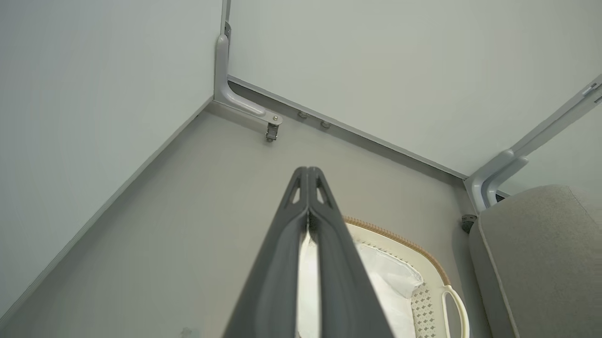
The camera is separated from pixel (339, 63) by 25.7 in.
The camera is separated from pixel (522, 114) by 25.3 in.
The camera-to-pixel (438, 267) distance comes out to 17.2 in.
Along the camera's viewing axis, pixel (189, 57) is 18.1 in out.
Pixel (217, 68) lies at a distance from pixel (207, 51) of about 2.8 in.
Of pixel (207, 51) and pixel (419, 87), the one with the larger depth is pixel (419, 87).
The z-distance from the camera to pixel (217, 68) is 23.3 in.
